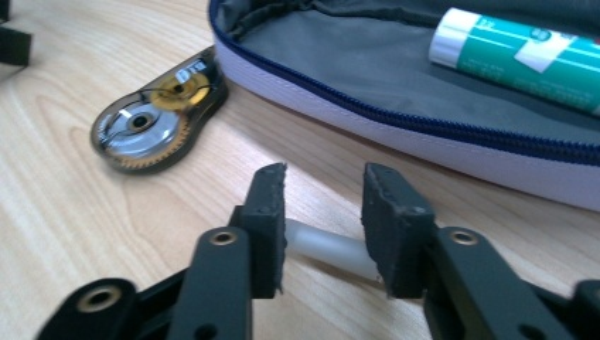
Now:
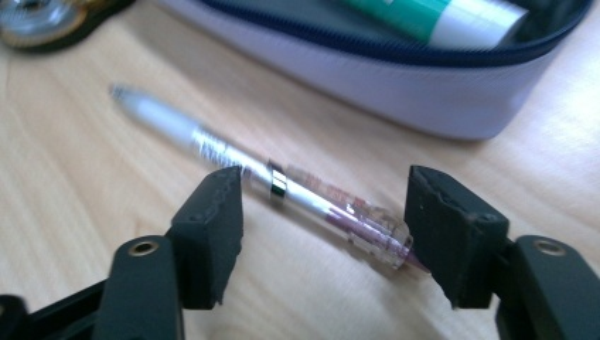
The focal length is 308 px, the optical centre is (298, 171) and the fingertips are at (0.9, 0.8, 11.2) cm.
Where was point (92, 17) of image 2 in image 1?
[197, 123]
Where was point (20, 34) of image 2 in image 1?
[133, 158]
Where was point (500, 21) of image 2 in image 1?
out of view
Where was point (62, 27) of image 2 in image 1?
[173, 141]
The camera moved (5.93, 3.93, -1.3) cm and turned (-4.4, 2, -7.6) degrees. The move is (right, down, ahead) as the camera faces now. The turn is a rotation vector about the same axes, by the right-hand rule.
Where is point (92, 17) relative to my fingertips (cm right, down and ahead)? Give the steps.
Match in image 1: (197, 123)
Lens distortion: small
With the camera's turn undone = (197, 123) rotated by (4.4, -2, 7.6) degrees = (192, 84)
Shift in x = 192 - 92 = 100 px
Pixels from centre = 192 - 298 = -106 px
Depth = (focal length * move right - pixels from centre * move ahead) / shift = (308 * 5.93 - (-106) * (-1.3)) / 100 = (1826.44 - 137.8) / 100 = 1688.64 / 100 = 16.9 cm
Right of the camera = (x - centre x) * depth / focal length = (92 - 298) * 16.9 / 308 = -11.3 cm
Down from the camera = (y - centre y) * depth / focal length = (17 - 171) * 16.9 / 308 = -8.4 cm
Offset = (right, down, depth) - fingertips = (-11.3, -8.4, 16.9) - (0.9, 0.8, 11.2) = (-12.2, -9.2, 5.7) cm
If I closed now, would that point be between the fingertips? no
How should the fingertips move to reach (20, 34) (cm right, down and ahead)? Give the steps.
Match in image 1: (133, 158)
Lens distortion: small
With the camera's turn undone = (133, 158) rotated by (4.4, -2, 7.6) degrees = (122, 111)
Shift in x = 122 - 20 = 102 px
Pixels from centre = 122 - 298 = -176 px
Depth = (focal length * move right - pixels from centre * move ahead) / shift = (308 * 5.93 - (-176) * (-1.3)) / 102 = (1826.44 - 228.8) / 102 = 1597.64 / 102 = 15.7 cm
Right of the camera = (x - centre x) * depth / focal length = (20 - 298) * 15.7 / 308 = -14.2 cm
Down from the camera = (y - centre y) * depth / focal length = (34 - 171) * 15.7 / 308 = -7.0 cm
Offset = (right, down, depth) - fingertips = (-14.2, -7.0, 15.7) - (0.9, 0.8, 11.2) = (-15.1, -7.8, 4.5) cm
If I closed now, would that point be between the fingertips? no
